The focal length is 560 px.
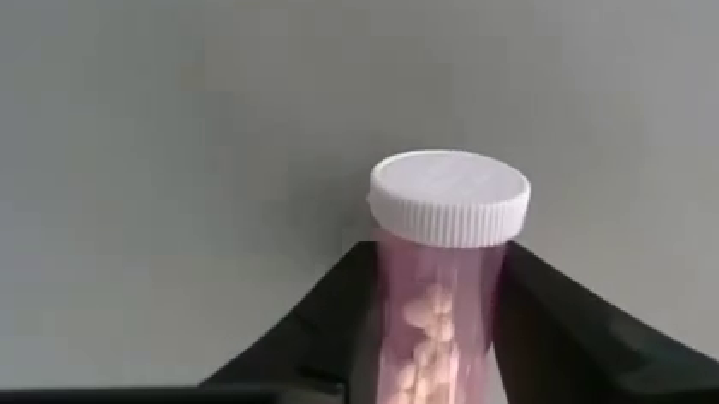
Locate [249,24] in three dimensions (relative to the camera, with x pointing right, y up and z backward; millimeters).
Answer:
(-20, 32, -100)

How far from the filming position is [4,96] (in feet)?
0.338

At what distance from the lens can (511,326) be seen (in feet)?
0.304

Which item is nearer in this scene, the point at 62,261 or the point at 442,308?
the point at 442,308

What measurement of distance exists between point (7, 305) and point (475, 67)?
104 mm

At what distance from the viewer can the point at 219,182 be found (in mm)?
109

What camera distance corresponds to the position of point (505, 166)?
0.101m

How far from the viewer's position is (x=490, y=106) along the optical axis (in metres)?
0.105

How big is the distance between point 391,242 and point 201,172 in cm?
4.1

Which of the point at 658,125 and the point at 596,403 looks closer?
the point at 596,403

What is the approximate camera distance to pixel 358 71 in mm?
103

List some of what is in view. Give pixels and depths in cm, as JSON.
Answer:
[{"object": "white cap", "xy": [447, 197], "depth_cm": 8.8}, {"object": "pink medicine bottle", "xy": [437, 283], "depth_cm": 9.1}]

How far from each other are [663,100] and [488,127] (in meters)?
0.036

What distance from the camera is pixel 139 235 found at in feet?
0.367

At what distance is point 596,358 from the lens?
0.064 m

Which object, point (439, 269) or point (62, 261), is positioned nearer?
point (439, 269)

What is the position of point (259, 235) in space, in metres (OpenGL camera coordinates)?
(-0.020, -0.006, -0.112)

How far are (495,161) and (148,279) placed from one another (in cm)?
7.3
